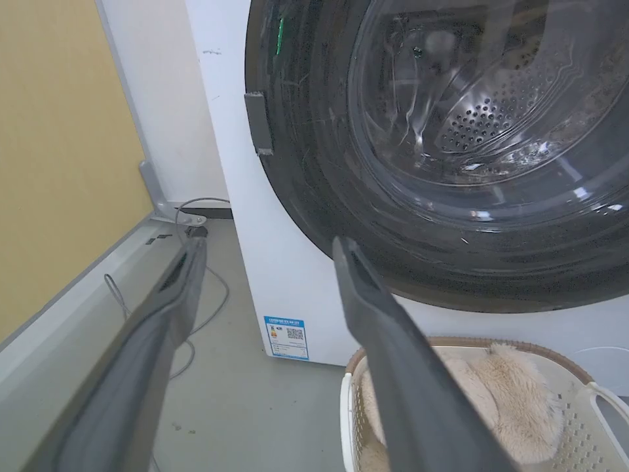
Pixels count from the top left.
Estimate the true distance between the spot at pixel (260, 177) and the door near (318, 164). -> ~78 millimetres
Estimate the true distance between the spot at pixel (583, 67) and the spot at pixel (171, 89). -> ~897 millimetres
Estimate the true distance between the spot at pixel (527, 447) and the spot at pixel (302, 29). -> ~487 millimetres
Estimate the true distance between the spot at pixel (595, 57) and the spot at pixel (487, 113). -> ~99 millimetres
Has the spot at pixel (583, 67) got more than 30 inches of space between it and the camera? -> nope
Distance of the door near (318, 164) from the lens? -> ~344 millimetres
